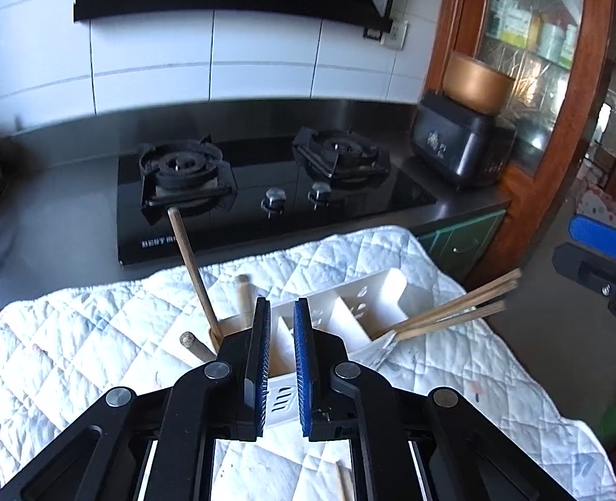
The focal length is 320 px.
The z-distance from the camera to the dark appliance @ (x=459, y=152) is 82 centimetres.
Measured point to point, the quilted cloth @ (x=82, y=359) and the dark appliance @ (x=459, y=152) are 97 centimetres apart.
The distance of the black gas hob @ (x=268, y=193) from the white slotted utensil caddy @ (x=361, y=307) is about 37 centimetres.
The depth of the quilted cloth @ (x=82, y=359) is 31 centimetres.
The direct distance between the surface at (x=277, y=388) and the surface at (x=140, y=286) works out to 29 centimetres.
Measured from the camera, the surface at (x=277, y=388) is 23 centimetres away.
